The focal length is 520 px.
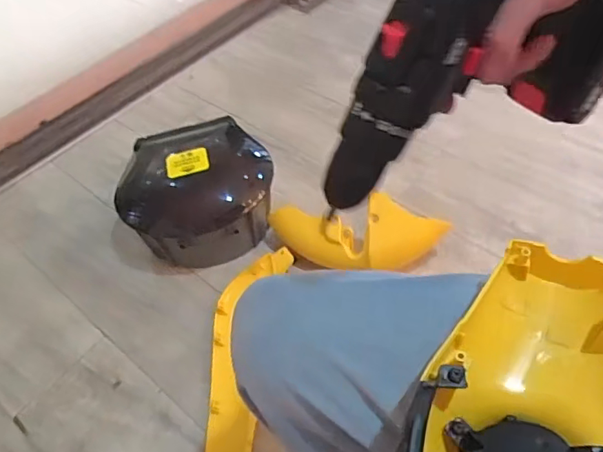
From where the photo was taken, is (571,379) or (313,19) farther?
(313,19)

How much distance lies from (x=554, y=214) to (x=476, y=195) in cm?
15.8

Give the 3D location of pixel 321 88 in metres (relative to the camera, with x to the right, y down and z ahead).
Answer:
(0.054, -0.364, 1.377)

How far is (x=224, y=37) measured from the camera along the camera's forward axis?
5.108 feet

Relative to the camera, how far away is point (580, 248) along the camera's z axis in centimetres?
103.1

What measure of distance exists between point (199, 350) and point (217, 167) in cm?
35.3

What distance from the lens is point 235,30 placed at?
1571 millimetres

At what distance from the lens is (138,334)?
0.95 m

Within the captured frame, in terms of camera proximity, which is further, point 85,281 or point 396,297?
point 85,281

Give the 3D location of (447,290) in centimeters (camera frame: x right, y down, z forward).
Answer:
(11.5, 5.1, 40.7)

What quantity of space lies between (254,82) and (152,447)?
3.109ft

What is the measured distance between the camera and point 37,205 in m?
1.15

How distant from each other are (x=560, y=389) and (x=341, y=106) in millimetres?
1060

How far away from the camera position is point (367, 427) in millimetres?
370

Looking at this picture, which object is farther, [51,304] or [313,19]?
[313,19]

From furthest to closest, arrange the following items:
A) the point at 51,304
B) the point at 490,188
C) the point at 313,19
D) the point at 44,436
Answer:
1. the point at 313,19
2. the point at 490,188
3. the point at 51,304
4. the point at 44,436

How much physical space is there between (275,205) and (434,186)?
34.7cm

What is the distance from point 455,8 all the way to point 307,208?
0.87 m

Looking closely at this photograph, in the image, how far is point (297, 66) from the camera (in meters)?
1.44

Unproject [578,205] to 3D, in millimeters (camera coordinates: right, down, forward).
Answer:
(570, -43, 1066)

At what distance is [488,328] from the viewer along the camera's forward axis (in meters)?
0.37

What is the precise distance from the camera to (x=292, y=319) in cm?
38.7

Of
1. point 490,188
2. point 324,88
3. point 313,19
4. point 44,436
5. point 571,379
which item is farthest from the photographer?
point 313,19
